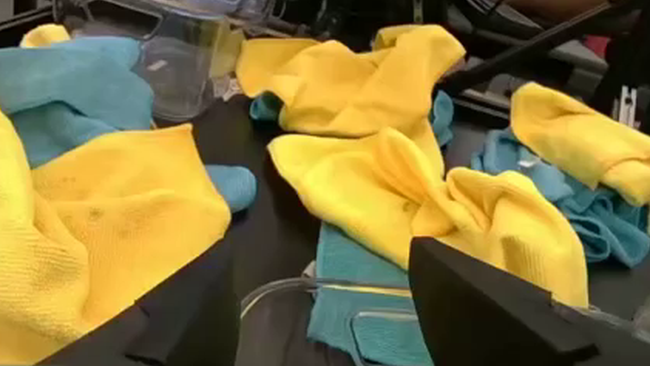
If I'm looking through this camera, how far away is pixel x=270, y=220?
Roughly 38.0 centimeters

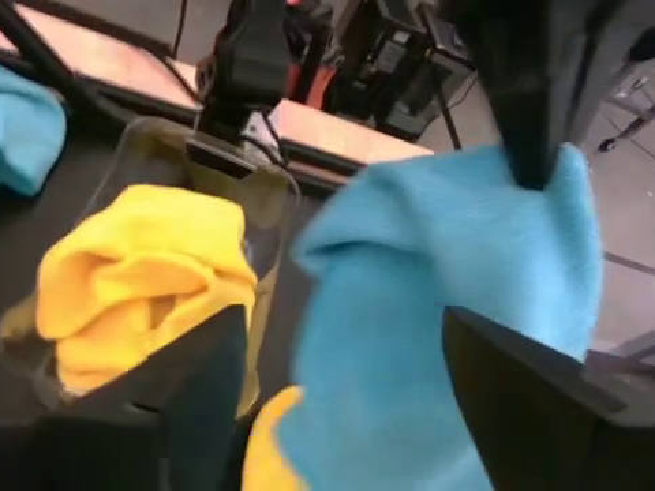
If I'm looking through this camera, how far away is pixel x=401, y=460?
Roughly 14.5 centimeters

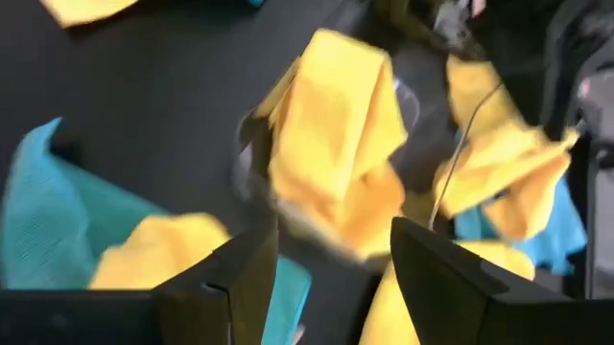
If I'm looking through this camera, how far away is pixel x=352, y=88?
Roughly 22.8 centimeters

